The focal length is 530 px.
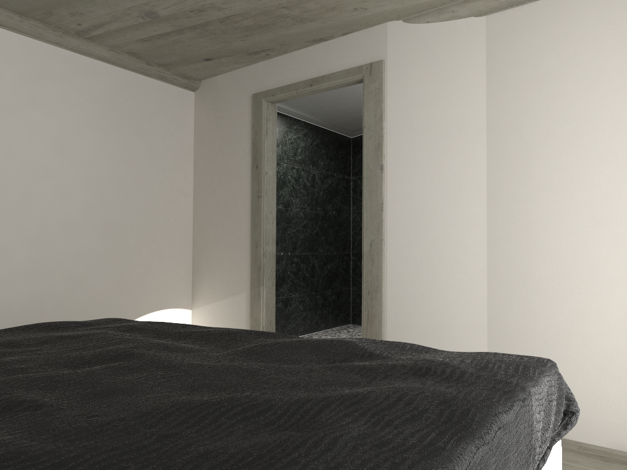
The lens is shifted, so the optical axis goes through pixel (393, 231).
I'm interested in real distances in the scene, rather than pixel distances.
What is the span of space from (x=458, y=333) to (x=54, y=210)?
3198mm

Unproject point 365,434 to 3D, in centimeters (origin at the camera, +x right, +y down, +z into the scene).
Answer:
(-5, 37, 98)

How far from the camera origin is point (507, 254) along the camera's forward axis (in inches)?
135

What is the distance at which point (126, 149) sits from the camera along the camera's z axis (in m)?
4.67

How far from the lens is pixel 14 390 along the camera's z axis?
1.29 metres

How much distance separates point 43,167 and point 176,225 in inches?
51.5

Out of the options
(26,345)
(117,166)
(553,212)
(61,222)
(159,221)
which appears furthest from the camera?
(159,221)

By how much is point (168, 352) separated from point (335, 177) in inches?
237

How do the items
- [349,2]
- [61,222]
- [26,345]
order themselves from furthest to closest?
[61,222]
[349,2]
[26,345]

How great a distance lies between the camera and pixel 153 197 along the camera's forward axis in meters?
4.91

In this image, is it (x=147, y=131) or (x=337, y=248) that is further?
(x=337, y=248)

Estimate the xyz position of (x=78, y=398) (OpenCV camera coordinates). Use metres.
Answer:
(-0.73, 0.39, 1.24)

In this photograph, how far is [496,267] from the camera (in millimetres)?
3486

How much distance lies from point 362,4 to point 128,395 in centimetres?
309

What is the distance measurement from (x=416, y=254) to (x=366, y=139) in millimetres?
954

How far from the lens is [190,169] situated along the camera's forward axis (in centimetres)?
531

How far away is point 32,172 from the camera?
3.97 meters

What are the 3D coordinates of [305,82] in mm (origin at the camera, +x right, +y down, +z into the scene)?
(-726, -1217, 4394)

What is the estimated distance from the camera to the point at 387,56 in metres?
3.90

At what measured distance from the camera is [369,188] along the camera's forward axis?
13.0ft

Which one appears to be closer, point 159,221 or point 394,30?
point 394,30

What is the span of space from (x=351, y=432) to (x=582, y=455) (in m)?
2.42

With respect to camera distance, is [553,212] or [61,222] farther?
[61,222]
